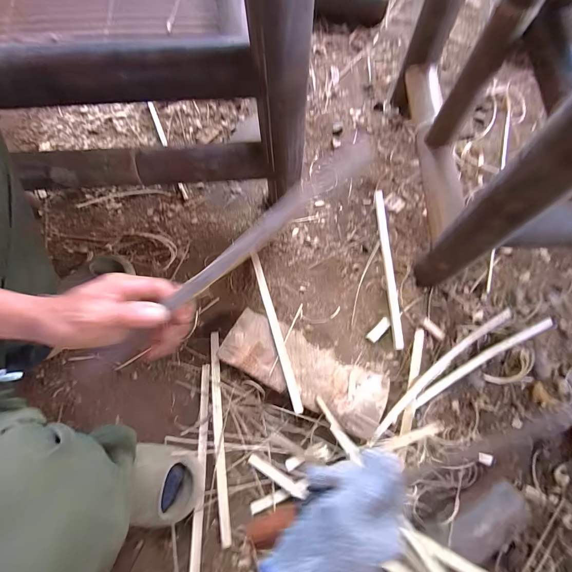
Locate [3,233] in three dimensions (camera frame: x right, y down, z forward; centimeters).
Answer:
(-35.1, -6.5, 38.3)

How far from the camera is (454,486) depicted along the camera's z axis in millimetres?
521

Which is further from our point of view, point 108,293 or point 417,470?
point 417,470

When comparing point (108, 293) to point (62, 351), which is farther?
point (62, 351)

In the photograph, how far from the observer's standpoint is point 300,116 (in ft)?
1.393

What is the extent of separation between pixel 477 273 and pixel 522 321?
0.120 m

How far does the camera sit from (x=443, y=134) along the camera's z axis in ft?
1.797

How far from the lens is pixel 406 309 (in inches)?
23.75

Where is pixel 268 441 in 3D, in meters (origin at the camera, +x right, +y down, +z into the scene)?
(-0.030, 0.270, 0.534)

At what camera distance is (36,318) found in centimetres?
27.2

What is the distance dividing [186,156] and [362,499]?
53.4 centimetres

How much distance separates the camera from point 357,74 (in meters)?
0.791

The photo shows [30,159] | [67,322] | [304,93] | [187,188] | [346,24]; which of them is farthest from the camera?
[346,24]

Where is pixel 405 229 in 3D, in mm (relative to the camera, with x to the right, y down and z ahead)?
(258, -122, 662)

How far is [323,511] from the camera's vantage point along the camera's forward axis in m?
0.260

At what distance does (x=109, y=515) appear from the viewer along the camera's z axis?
19.9 cm

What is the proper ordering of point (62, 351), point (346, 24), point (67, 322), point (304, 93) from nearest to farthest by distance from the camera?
1. point (67, 322)
2. point (304, 93)
3. point (62, 351)
4. point (346, 24)

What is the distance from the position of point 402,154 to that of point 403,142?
1.33 inches

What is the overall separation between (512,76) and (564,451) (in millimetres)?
833

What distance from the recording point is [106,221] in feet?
2.186

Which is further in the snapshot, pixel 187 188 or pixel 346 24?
pixel 346 24

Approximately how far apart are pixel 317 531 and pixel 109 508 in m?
0.159

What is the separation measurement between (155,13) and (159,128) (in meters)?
0.366
